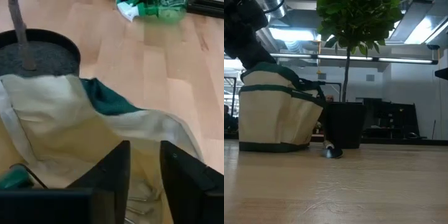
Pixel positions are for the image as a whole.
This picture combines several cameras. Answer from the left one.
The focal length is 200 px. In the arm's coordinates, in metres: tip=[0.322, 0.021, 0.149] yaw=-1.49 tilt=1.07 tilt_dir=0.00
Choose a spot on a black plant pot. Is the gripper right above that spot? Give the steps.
Black plant pot: pixel (23, 57)
Going straight down, the gripper lands at: (114, 222)
Error right in the picture: about -0.122 m
Error up in the picture: about 0.143 m
Picture right, in the arm's axes = (cos(yaw), sin(yaw)) = (cos(-1.49), sin(-1.49)) = (0.081, -0.997)
Picture up, in the arm's axes = (-sin(yaw), cos(yaw)) = (0.997, 0.081)
Move = error right * picture right + error up * picture up = -0.122 * (0.081, -0.997) + 0.143 * (0.997, 0.081) = (0.133, 0.133) m
Goal = tip + move = (0.322, 0.021) + (0.133, 0.133) = (0.455, 0.154) m
Length of the move = sqrt(0.133^2 + 0.133^2) = 0.188 m
Lined up (within 0.02 m)? 0.188 >= 0.02, so no
